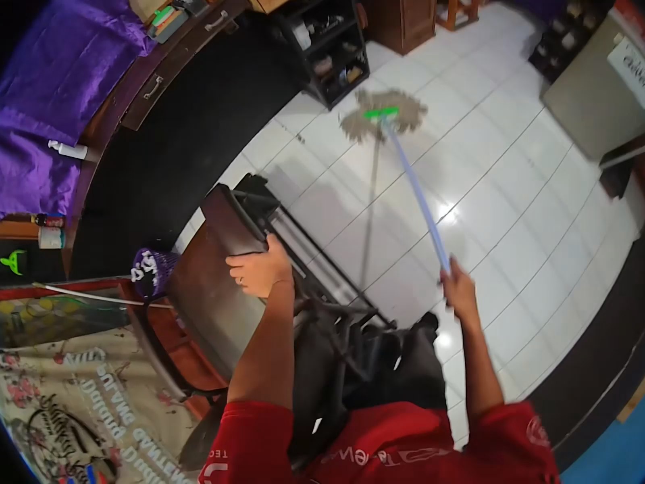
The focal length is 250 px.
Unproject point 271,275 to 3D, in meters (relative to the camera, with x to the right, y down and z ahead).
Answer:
(-0.093, 0.060, 0.441)

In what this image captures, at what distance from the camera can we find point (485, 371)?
0.303 m

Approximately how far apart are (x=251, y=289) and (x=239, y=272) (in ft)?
0.139

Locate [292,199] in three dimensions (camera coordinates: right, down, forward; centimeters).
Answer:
(-16.4, -23.5, 134.4)

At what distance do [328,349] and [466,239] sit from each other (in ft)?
2.908

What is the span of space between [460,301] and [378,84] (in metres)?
1.340

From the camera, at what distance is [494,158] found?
120.8 cm

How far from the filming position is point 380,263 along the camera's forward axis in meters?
1.219

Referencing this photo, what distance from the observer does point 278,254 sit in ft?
1.494

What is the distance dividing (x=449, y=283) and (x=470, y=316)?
0.082 m

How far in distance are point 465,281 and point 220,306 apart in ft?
2.228

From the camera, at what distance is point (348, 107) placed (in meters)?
1.274

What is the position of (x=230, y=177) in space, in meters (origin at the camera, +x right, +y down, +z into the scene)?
(-0.592, -0.408, 1.472)

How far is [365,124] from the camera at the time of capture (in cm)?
123.3

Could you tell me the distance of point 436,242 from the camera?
1.741 feet

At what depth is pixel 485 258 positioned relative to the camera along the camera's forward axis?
1.012 m

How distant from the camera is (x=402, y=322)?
1188 millimetres
